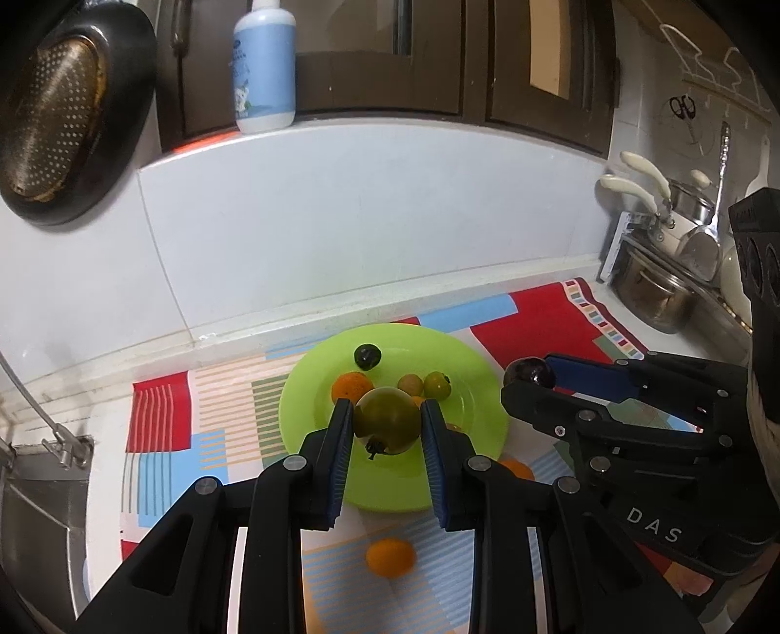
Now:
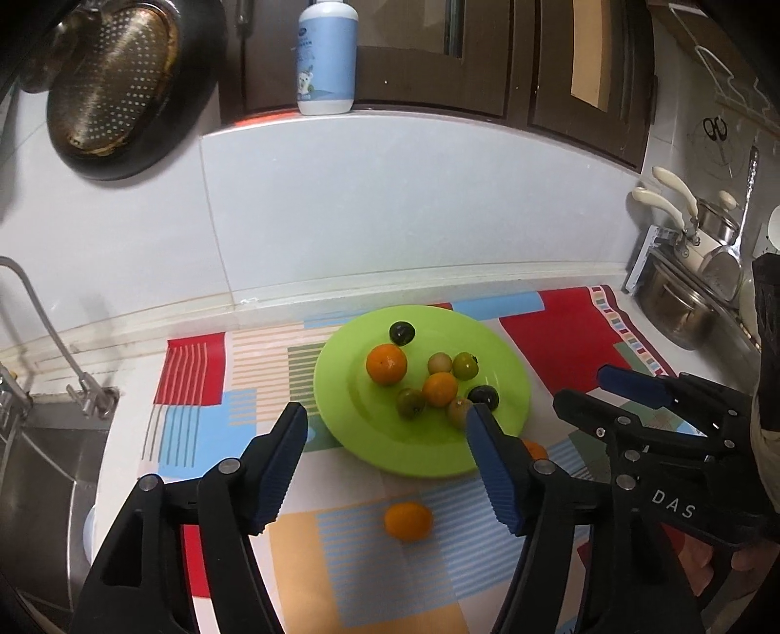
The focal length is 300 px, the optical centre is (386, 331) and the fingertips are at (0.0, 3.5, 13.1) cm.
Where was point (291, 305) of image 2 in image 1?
[251, 336]
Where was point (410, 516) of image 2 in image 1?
[392, 552]
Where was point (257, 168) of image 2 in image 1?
[199, 198]
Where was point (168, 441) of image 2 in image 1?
[145, 490]
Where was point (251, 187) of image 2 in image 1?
[195, 217]
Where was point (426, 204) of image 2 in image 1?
[382, 215]
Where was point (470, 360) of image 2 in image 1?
[441, 380]
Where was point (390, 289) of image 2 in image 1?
[353, 309]
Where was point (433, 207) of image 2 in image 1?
[390, 218]
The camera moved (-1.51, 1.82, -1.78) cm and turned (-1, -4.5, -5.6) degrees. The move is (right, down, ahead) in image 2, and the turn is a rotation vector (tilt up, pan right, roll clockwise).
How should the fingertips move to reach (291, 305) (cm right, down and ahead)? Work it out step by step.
In image 1: (251, 336)
Lens distortion: too large to triangulate
Depth: about 34.1 cm
Right of the camera: about -11.2 cm
Down from the camera: about -3.1 cm
From the fingertips = (right, down, depth) - fingertips = (-11.2, -3.1, 34.1) - (0.0, 3.5, 13.1) = (-11.2, -6.6, 21.0) cm
Would closing now pinch that exact spot? no
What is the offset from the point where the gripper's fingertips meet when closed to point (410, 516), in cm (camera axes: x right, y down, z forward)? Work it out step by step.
In image 1: (392, 552)
Lens distortion: too large to triangulate
Depth: about 18.3 cm
Right of the camera: about 1.7 cm
Down from the camera: about 13.2 cm
From the fingertips = (right, down, depth) - fingertips = (1.7, 13.2, 18.3) - (0.0, 3.5, 13.1) = (1.7, 9.7, 5.2) cm
Would closing now pinch that exact spot? no
